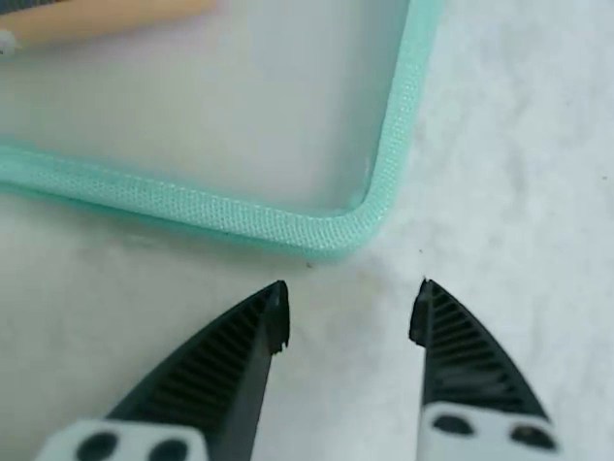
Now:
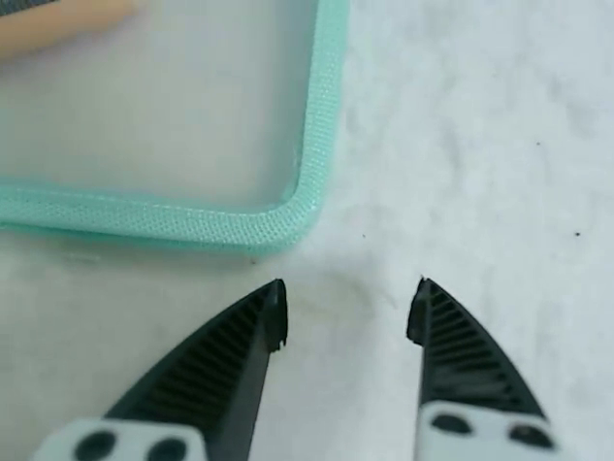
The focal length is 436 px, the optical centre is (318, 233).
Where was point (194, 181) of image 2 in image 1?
[260, 179]
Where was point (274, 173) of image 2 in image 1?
[338, 179]
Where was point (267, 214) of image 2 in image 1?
[333, 219]
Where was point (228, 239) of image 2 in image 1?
[292, 241]
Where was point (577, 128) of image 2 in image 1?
out of view
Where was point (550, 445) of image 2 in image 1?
on the gripper
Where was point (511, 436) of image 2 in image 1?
on the gripper
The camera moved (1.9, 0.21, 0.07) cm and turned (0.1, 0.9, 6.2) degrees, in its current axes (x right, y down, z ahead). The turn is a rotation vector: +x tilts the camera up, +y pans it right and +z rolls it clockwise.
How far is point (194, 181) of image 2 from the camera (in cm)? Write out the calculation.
Match in image 1: (260, 179)
Lens distortion: small
Corrected for the turn = (260, 179) rotated by (-0.1, -0.9, -6.2) degrees = (248, 187)
Disparity in x = 248 - 194 = 54 px
Pixels from centre = 248 - 318 = -70 px
Depth = (focal length * move right - pixels from centre * move ahead) / disparity = (436 * 1.9 - (-70) * 0.07) / 54 = (828.4 - (-4.9)) / 54 = 833.3 / 54 = 15.4 cm
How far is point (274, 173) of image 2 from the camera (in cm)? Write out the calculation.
Match in image 1: (338, 179)
Lens distortion: small
Corrected for the turn = (338, 179) rotated by (-0.1, -0.9, -6.2) degrees = (325, 178)
Disparity in x = 325 - 274 = 51 px
Pixels from centre = 325 - 318 = 7 px
Depth = (focal length * move right - pixels from centre * move ahead) / disparity = (436 * 1.9 - 7 * 0.07) / 51 = (828.4 - 0.49) / 51 = 827.91 / 51 = 16.2 cm
